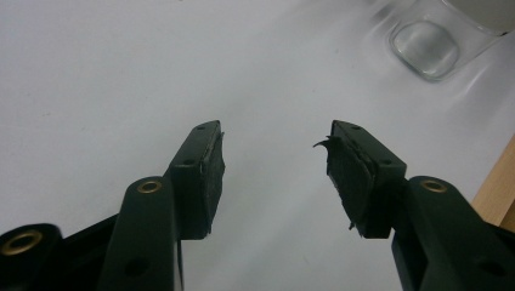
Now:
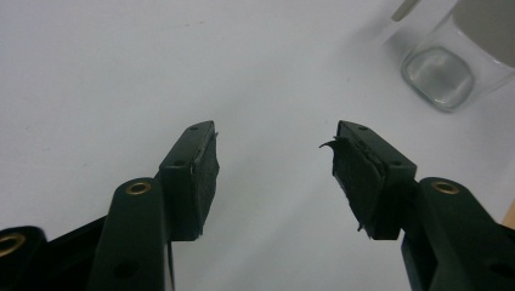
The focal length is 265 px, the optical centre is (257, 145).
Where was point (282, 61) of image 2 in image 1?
[273, 35]
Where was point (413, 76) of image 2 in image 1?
[401, 49]
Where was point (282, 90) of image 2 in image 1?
[273, 62]
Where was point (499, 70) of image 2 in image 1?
[481, 36]
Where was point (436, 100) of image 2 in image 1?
[424, 71]
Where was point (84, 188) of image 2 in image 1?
[83, 153]
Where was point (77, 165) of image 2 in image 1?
[75, 132]
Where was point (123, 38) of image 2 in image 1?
[118, 14]
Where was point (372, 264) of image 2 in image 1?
hidden
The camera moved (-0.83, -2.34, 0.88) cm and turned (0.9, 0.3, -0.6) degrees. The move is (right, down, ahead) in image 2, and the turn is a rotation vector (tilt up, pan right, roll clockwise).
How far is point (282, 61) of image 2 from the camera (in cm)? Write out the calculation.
In image 1: (273, 35)
Lens distortion: small
With the camera's turn undone = (273, 35) rotated by (-0.9, -0.3, 0.6) degrees = (273, 40)
Shift in y = 40 - 61 = -21 px
Pixels from centre = 40 - 145 = -105 px
Depth = (focal length * move down - pixels from centre * move ahead) / shift = (265 * (-2.34) - (-105) * 0.88) / (-21) = (-620.1 - (-92.4)) / (-21) = -527.7 / (-21) = 25.1 cm
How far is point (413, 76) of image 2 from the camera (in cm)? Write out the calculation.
In image 1: (401, 49)
Lens distortion: small
With the camera's turn undone = (401, 49) rotated by (-0.9, -0.3, 0.6) degrees = (399, 55)
Shift in y = 55 - 76 = -21 px
Pixels from centre = 55 - 145 = -90 px
Depth = (focal length * move down - pixels from centre * move ahead) / shift = (265 * (-2.34) - (-90) * 0.88) / (-21) = (-620.1 - (-79.2)) / (-21) = -540.9 / (-21) = 25.8 cm
